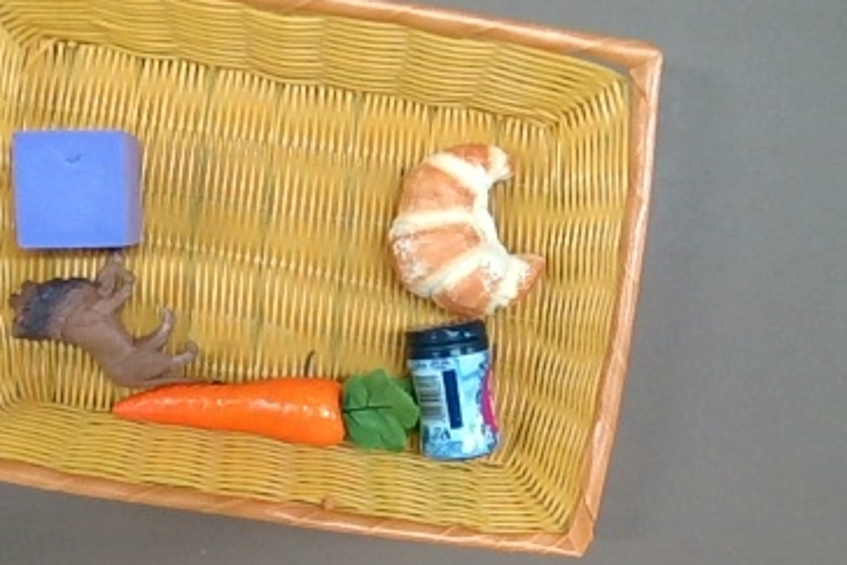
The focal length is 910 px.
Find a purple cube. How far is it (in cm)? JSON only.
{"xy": [78, 180], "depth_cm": 48.3}
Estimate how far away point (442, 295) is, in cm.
51.6
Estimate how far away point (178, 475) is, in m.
0.523
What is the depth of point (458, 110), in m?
0.534
